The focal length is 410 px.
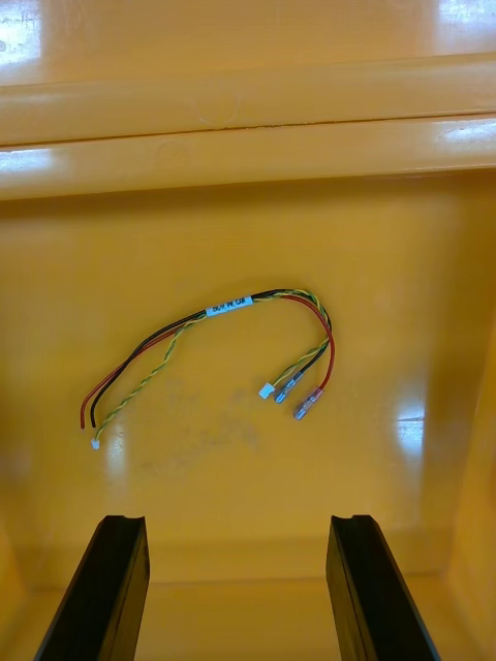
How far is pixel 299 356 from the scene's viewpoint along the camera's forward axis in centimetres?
22.1

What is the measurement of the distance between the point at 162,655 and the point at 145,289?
233mm

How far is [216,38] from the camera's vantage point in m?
0.165

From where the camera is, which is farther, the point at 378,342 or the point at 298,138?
the point at 378,342

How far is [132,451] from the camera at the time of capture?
0.245m

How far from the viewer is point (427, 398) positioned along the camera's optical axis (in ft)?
0.760

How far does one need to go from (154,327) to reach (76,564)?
19.2cm

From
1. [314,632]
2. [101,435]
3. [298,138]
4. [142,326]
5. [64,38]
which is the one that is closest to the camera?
[298,138]

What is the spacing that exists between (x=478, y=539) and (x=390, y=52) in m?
0.271

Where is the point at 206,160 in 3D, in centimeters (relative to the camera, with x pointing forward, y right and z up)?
(12.3, -1.0, 5.1)

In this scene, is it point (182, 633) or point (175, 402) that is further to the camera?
point (182, 633)

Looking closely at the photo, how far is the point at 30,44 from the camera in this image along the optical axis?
165mm

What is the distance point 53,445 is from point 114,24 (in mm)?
217

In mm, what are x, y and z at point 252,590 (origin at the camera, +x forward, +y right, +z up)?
(286, 10, -184)

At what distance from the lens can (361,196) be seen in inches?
7.45

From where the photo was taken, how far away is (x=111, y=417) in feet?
0.771

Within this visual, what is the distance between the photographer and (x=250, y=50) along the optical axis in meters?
0.166
